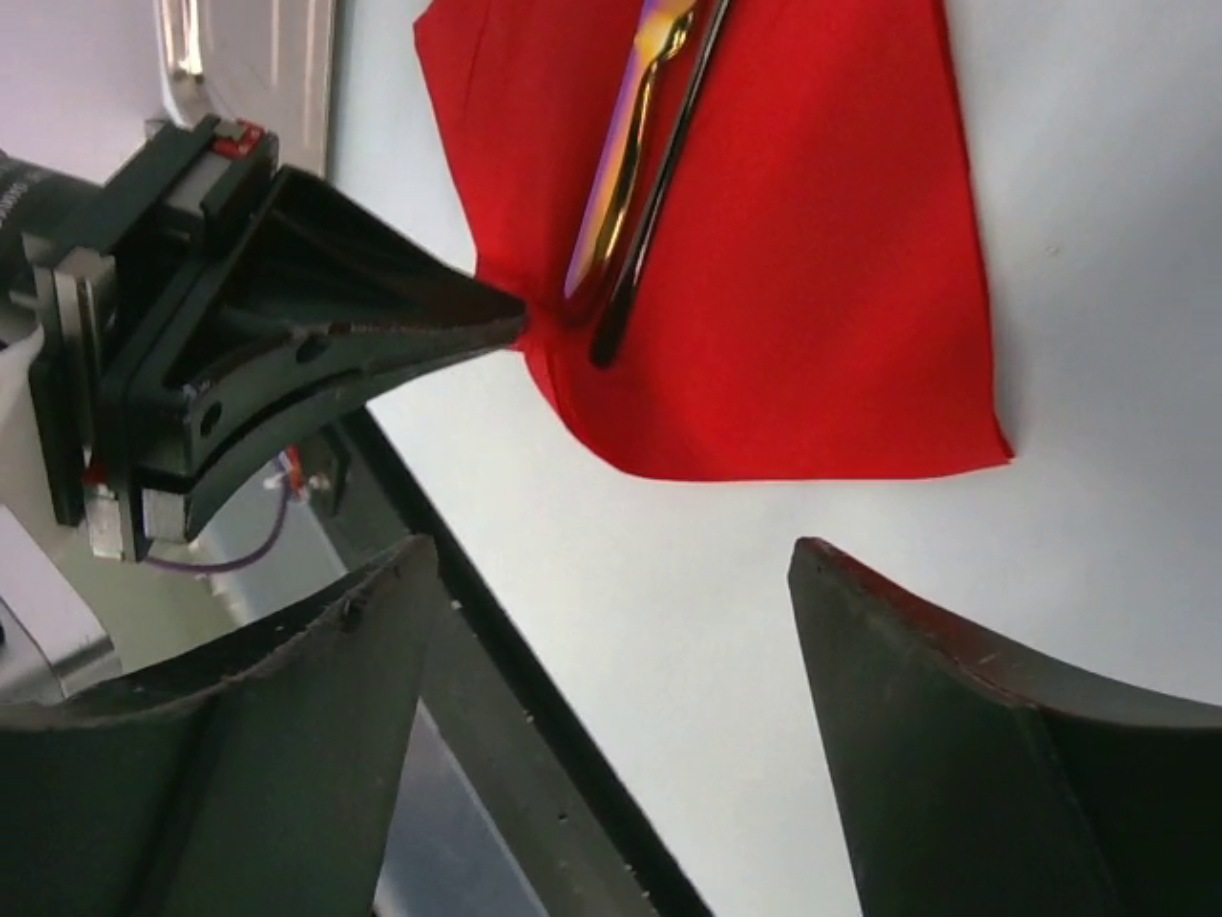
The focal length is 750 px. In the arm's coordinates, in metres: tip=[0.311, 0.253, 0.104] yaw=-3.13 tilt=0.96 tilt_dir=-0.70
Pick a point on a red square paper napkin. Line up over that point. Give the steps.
Red square paper napkin: pixel (808, 339)
Spot straight below the gripper: (849, 455)
Offset right in the image ≈ -0.016 m
Offset up in the image ≈ 0.030 m
Image right, in the arm's axes = (cos(yaw), sin(yaw)) = (cos(-3.13), sin(-3.13)) = (-1.000, -0.012)
Image up, in the arm's axes = (-sin(yaw), cos(yaw)) = (0.012, -1.000)
Move = offset right * image right + offset up * image up = -0.016 * (-1.000, -0.012) + 0.030 * (0.012, -1.000) = (0.016, -0.030) m
Goal = tip + move = (0.311, 0.253) + (0.016, -0.030) = (0.327, 0.223) m
Distance to move = sqrt(0.016^2 + (-0.030)^2) = 0.034 m
Lined up before moving (within 0.02 m)? 0.034 >= 0.02, so no
